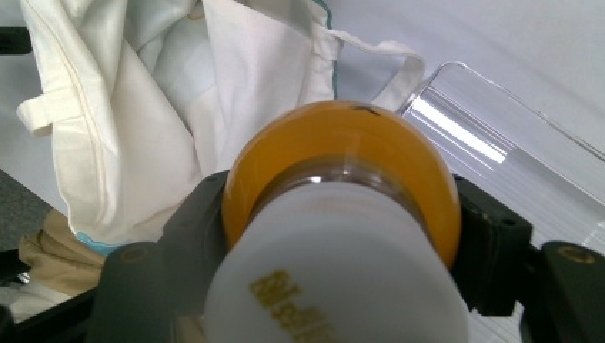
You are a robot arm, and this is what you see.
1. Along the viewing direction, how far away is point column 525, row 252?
~7.1 centimetres.
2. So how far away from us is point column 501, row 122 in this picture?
~27.6 centimetres.
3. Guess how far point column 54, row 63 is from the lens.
~23.9 centimetres.
